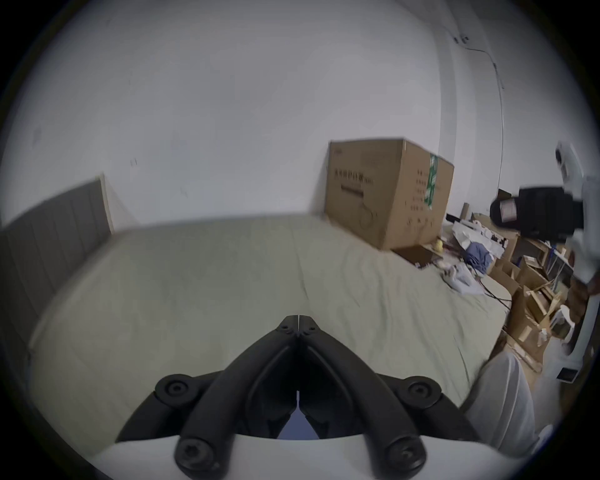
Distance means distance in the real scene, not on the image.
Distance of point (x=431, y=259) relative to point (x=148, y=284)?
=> Estimated: 114.6 centimetres.
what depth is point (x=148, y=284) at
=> Roughly 41.0 centimetres.
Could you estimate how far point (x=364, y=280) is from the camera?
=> Roughly 54.3 centimetres.
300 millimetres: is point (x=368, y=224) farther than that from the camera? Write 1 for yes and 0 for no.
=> 1
